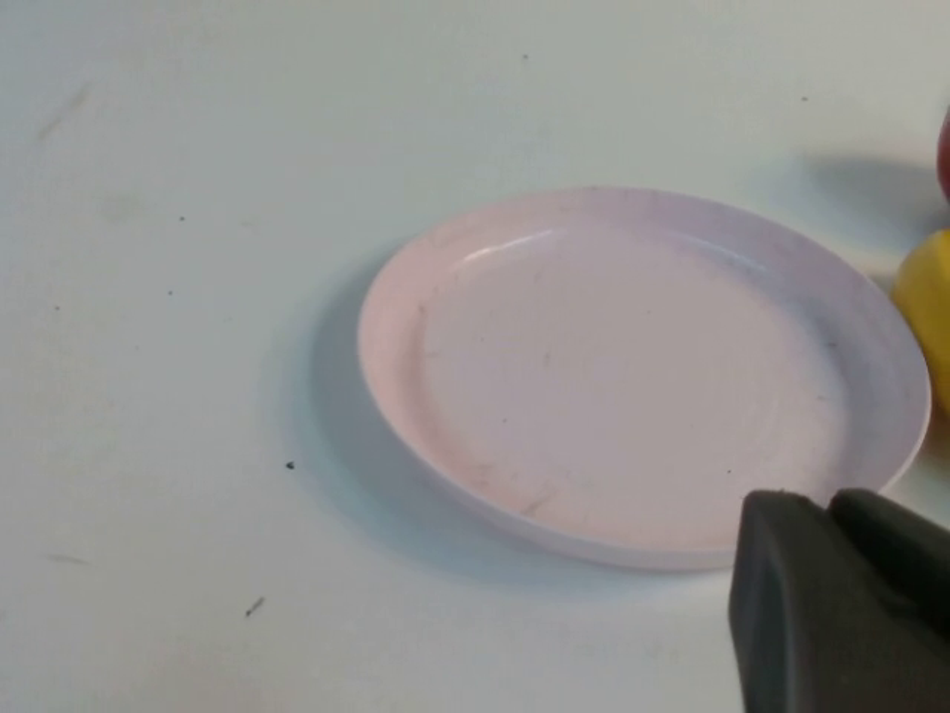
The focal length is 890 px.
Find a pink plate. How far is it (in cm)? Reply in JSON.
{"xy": [604, 363], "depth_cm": 32.0}
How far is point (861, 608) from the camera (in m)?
0.080
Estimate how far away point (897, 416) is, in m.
0.284
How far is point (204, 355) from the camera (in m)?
0.326
